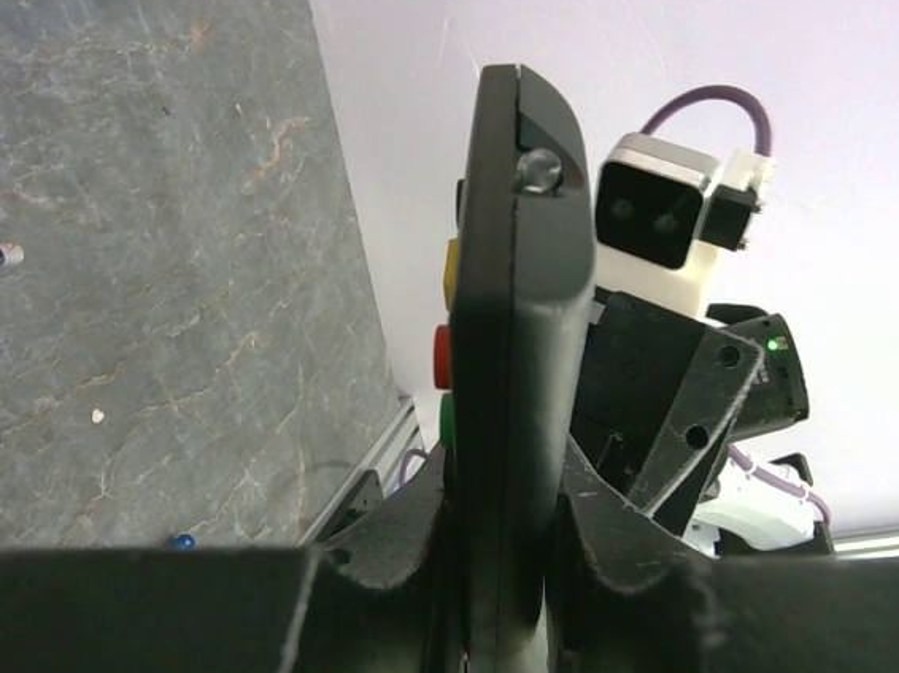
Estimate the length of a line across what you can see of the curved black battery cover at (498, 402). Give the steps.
Actual span: about 1.5 cm
Edges: (454, 398), (571, 410)
Apparent span = sqrt((571 - 454)^2 + (410 - 398)^2) = 118 px
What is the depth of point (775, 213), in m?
0.746
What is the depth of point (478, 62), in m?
0.713
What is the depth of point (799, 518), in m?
0.486
